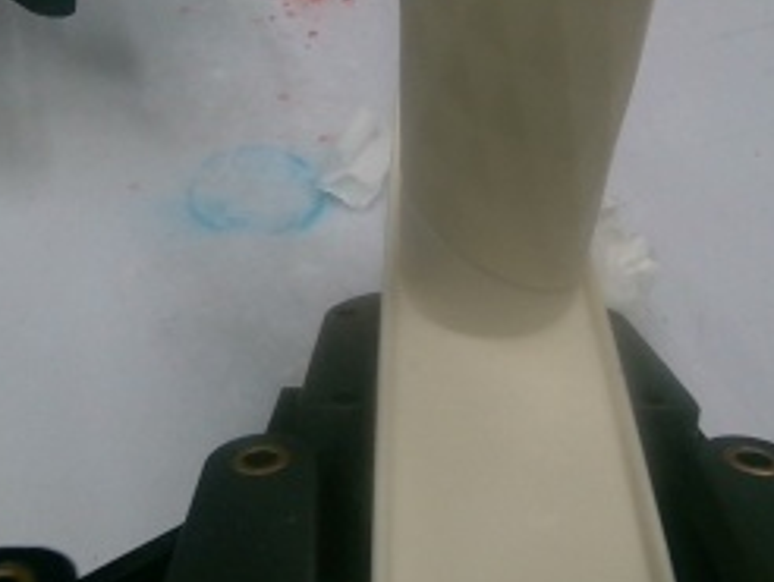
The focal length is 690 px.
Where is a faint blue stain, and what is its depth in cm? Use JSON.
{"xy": [256, 196], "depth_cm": 23.8}
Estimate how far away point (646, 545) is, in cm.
6.9
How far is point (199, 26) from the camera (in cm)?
29.2
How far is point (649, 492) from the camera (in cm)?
7.2
